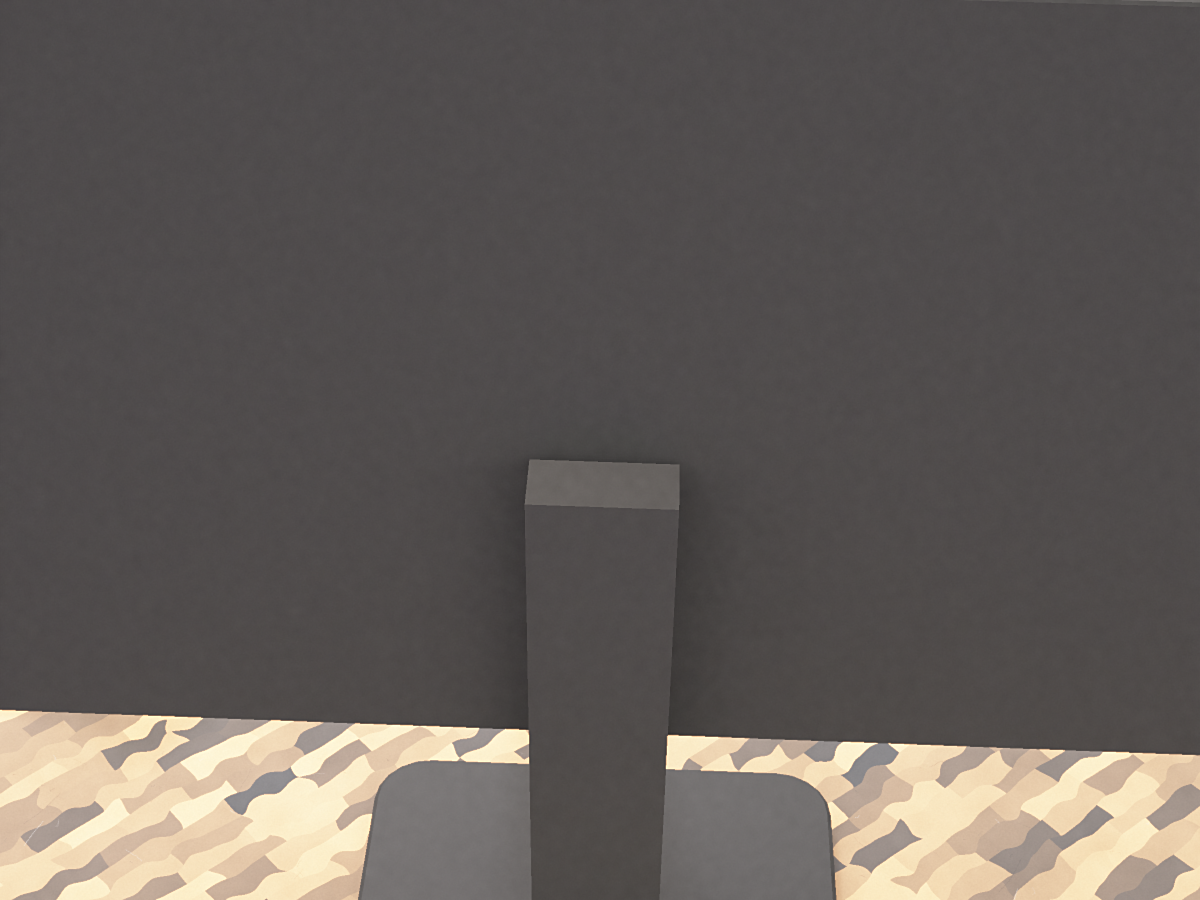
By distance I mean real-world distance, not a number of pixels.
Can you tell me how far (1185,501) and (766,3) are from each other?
25.6 centimetres

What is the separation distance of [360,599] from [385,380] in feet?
0.36

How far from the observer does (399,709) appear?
796mm

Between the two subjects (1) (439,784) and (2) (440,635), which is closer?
(2) (440,635)

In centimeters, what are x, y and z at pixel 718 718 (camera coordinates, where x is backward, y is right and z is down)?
(-79.2, 4.9, 11.0)

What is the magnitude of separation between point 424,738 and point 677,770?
0.13 m

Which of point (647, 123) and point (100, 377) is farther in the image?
point (100, 377)

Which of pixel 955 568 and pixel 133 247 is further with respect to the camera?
pixel 955 568

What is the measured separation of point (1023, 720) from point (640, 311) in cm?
25.5

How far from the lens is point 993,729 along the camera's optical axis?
790 mm

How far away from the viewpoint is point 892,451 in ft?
2.29

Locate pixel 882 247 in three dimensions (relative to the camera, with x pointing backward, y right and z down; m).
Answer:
(-0.642, 0.094, -0.067)

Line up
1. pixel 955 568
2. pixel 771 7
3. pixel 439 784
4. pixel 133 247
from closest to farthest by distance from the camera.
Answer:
pixel 771 7
pixel 133 247
pixel 955 568
pixel 439 784

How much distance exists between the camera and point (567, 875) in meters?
0.82

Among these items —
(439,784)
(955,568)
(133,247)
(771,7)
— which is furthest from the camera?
(439,784)

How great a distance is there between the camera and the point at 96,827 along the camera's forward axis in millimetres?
925

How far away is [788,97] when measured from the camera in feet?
1.99

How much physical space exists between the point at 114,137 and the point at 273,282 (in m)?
0.07

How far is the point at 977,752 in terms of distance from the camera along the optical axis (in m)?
0.97

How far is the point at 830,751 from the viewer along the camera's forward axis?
96.8 centimetres

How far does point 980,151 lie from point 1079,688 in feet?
0.84

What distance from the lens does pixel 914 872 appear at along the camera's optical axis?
2.987 ft

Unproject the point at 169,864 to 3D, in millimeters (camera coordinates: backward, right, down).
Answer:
(-909, -203, 196)
